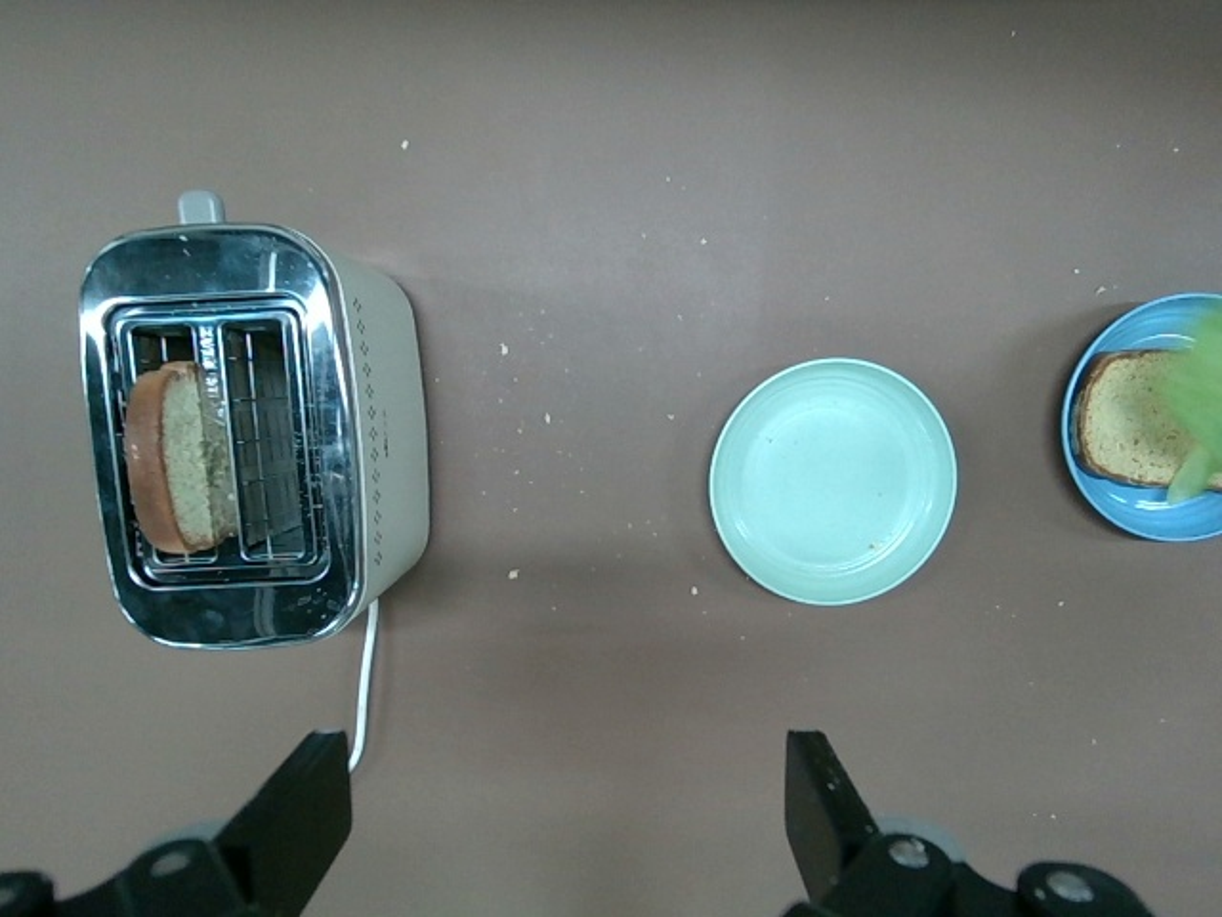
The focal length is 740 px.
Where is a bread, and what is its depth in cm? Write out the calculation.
Position in the image: (176, 444)
Endpoints: (162, 368), (192, 551)
Apparent size = √((192 − 162)² + (551 − 368)²) = 185 px
Actual size ≈ 9.9 cm
Distance = focal length × actual size ÷ apparent size = 740 × 9.9 ÷ 185 = 39.6 cm
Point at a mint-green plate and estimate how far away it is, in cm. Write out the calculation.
Position in the image: (833, 459)
Endpoints: (711, 482), (955, 482)
Apparent size = 955 − 711 = 244 px
Actual size ≈ 19.6 cm
Distance = focal length × actual size ÷ apparent size = 740 × 19.6 ÷ 244 = 59.4 cm
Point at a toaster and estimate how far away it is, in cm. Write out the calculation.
Position in the image: (298, 335)
Endpoints: (236, 223), (279, 643)
Apparent size = √((279 − 236)² + (643 − 223)²) = 422 px
Actual size ≈ 24.2 cm
Distance = focal length × actual size ÷ apparent size = 740 × 24.2 ÷ 422 = 42.4 cm
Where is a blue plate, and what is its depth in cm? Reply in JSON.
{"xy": [1156, 325], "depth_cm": 58.7}
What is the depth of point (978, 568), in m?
0.617
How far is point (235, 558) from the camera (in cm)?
42.9
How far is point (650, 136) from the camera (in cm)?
58.0
